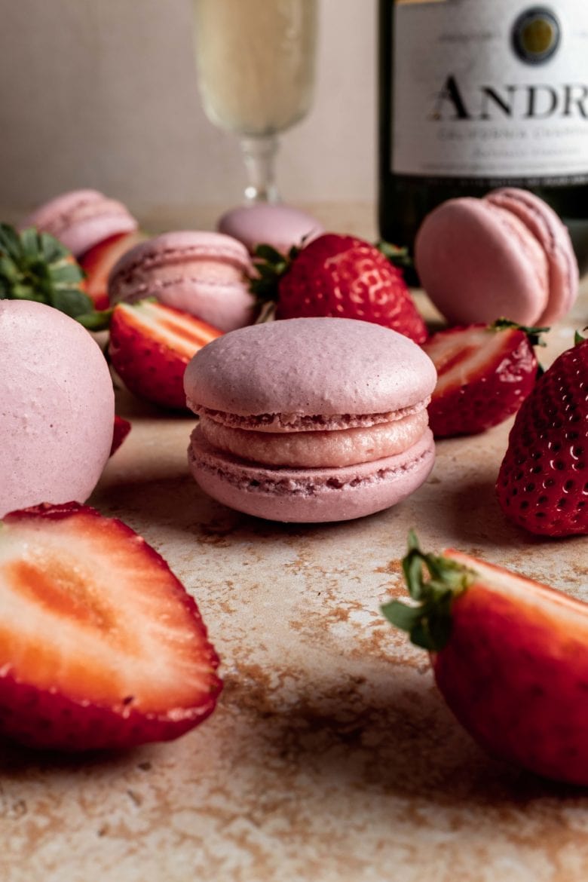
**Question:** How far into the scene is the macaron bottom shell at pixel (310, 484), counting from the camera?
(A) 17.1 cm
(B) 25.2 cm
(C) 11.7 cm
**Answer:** (B) 25.2 cm

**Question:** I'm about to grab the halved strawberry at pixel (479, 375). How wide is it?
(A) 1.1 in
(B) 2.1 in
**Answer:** (A) 1.1 in

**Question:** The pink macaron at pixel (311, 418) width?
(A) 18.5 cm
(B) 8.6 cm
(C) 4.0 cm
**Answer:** (C) 4.0 cm

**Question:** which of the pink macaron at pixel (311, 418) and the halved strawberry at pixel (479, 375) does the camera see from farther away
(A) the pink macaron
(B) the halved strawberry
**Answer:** (B) the halved strawberry

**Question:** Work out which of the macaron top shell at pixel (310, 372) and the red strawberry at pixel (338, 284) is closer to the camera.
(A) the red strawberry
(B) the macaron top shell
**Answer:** (B) the macaron top shell

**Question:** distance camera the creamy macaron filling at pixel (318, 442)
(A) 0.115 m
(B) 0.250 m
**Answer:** (B) 0.250 m

